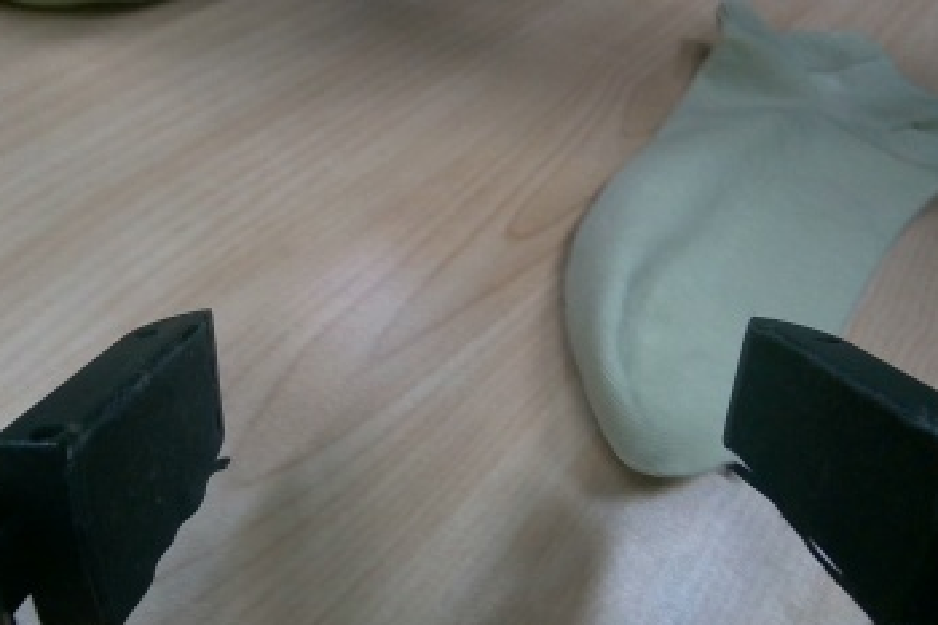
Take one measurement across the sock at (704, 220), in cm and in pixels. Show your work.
Real size ≈ 7.1 cm
Opposite edges: (627, 164), (846, 323)
Size in pixels = sqrt((846 - 627)^2 + (323 - 164)^2) = 271 px
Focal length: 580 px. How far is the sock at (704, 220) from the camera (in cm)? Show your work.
Distance from the camera = focal length * real size / size in pixels = 580 * 7.1 / 271 = 15.2 cm
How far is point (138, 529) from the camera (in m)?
0.069
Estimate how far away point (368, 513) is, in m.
0.113
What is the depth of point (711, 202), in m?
0.167
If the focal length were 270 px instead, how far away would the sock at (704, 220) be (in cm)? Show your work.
Distance from the camera = focal length * real size / size in pixels = 270 * 7.1 / 271 = 7.1 cm
